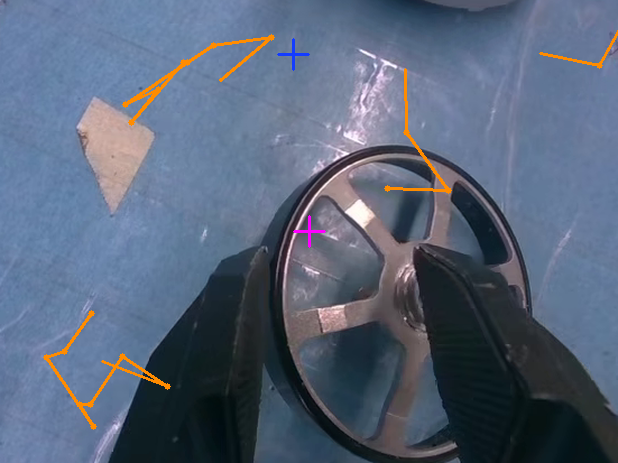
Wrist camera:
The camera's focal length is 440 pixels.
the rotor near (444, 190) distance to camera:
13.3 cm.
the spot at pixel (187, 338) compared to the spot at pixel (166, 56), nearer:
The spot at pixel (187, 338).
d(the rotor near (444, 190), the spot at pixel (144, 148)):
9.4 cm.
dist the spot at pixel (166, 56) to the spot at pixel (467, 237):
11.5 cm.
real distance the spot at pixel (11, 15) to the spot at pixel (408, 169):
14.1 cm.
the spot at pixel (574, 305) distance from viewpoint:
14.5 cm.
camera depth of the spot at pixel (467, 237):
14.2 cm.
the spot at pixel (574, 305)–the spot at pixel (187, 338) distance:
13.0 cm.
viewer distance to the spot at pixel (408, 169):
13.9 cm.
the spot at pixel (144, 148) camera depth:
13.6 cm.
